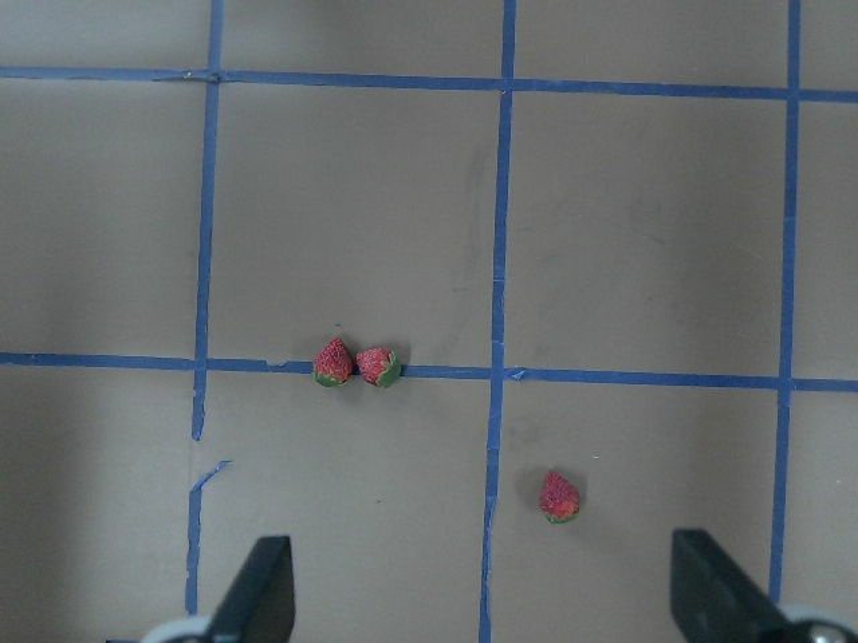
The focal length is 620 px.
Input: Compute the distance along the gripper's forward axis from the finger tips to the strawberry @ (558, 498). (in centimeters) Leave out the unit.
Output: 31.4
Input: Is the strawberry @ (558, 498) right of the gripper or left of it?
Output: right
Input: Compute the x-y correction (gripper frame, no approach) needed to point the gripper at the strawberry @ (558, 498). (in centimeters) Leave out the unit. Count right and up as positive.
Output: (8.3, -11.1)
